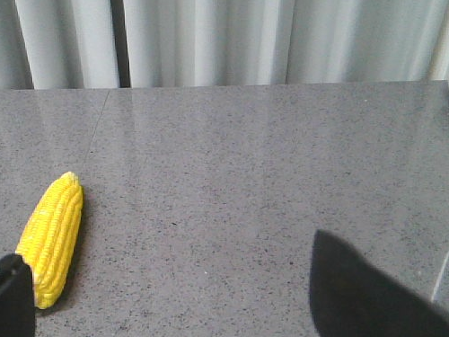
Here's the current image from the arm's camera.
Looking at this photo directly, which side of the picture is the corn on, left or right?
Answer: Left
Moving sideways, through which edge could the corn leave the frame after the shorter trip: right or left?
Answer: Left
